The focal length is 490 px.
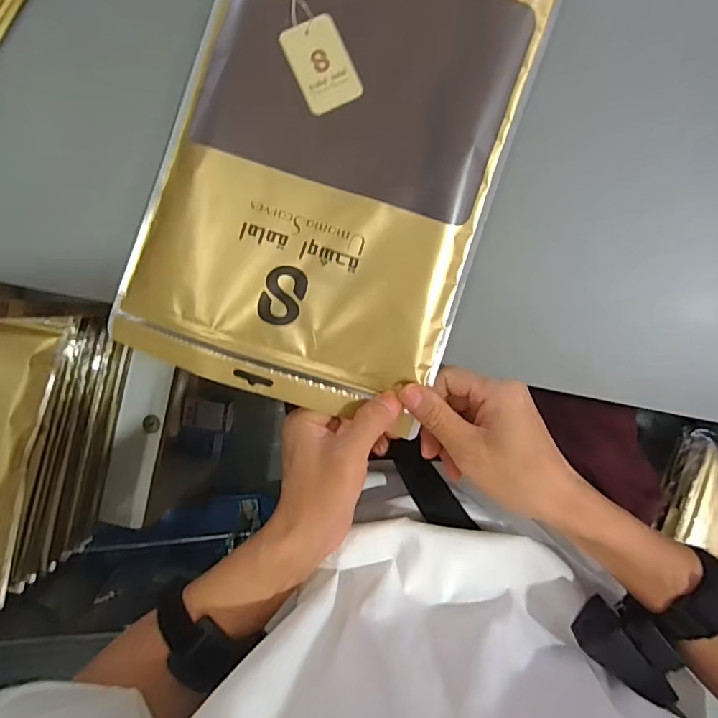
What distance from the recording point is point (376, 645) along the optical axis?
0.312 meters

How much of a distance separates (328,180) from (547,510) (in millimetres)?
267

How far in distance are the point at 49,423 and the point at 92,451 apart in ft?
0.384

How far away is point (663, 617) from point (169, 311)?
1.261ft

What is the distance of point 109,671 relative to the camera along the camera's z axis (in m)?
0.334

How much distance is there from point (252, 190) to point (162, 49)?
0.194 meters

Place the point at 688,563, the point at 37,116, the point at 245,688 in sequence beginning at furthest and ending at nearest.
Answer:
the point at 37,116 > the point at 688,563 > the point at 245,688

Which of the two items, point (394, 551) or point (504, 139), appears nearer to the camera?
point (504, 139)

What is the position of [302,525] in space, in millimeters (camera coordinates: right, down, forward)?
(-37, 108, 344)

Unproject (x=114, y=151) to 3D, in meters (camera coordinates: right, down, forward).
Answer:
(-0.212, -0.184, 0.419)

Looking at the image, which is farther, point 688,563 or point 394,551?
point 394,551

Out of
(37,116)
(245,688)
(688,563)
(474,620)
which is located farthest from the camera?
(37,116)

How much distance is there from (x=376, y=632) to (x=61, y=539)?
56.6 centimetres

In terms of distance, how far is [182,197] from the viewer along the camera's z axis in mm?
358

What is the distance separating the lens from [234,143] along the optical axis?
34.8cm

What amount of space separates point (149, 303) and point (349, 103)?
207 mm

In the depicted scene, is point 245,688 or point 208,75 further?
point 208,75

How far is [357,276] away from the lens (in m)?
0.349

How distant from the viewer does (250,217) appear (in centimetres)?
34.7

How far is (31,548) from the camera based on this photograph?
65.3 cm

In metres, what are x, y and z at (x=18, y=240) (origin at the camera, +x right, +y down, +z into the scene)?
(-0.281, -0.102, 0.409)

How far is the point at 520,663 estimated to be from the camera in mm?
329

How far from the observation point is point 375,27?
33.1 cm
